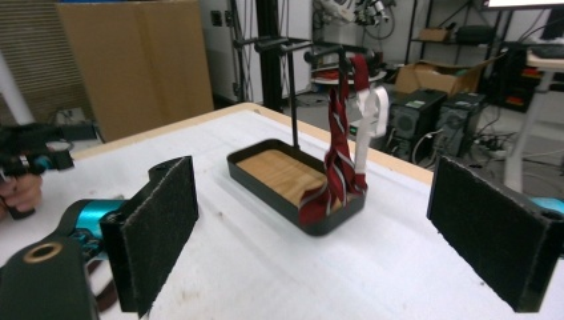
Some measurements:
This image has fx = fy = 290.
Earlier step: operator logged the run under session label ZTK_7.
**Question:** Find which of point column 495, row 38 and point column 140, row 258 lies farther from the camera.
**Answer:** point column 495, row 38

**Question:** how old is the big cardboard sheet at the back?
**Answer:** can't tell from the photo

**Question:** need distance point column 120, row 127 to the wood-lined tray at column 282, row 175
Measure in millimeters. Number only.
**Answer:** 1775

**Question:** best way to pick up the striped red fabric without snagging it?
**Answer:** pinch gently, lift it clear of the hook

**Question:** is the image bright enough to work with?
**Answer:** Yes, the scene is well lit and the table is easy to see.

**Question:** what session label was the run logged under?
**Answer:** The run was logged under ZTK_7.

